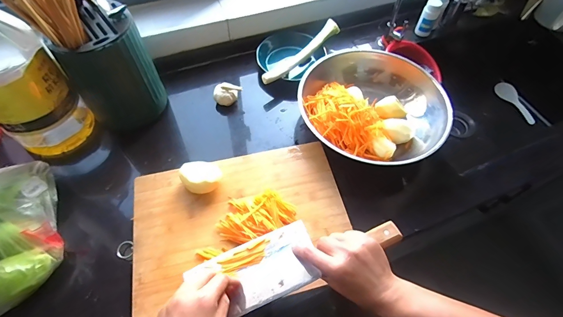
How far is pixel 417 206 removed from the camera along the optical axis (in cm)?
61.4

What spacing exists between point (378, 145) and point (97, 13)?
576mm

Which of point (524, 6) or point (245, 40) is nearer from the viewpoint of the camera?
point (245, 40)

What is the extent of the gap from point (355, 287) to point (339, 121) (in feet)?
1.08

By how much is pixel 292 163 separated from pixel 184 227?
0.773 feet

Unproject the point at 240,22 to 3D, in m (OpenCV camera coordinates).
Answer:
(-0.102, -0.336, 0.772)

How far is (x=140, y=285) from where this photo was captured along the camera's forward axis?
49.0cm

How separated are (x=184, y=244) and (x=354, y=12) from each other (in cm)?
71.1

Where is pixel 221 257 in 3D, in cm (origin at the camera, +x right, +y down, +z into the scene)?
(-8.6, 14.2, 44.9)

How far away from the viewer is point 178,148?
26.08 inches

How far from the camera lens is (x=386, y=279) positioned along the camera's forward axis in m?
0.39

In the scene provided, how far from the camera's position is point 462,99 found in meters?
1.09

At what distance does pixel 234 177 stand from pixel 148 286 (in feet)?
0.75

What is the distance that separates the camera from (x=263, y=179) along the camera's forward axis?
0.60 m

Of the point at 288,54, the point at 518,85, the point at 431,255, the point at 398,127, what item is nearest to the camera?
the point at 398,127

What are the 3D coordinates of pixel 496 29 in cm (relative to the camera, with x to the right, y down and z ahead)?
(67.6, -40.4, 98.2)

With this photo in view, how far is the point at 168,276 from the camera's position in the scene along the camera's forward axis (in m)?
0.50

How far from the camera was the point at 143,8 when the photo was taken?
76.7 centimetres

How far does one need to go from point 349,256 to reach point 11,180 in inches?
21.75

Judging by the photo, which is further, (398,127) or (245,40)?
(245,40)

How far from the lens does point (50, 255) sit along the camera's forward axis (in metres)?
0.49

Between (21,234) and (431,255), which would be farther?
(431,255)

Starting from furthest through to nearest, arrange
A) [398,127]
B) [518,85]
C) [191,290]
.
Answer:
[518,85] → [398,127] → [191,290]
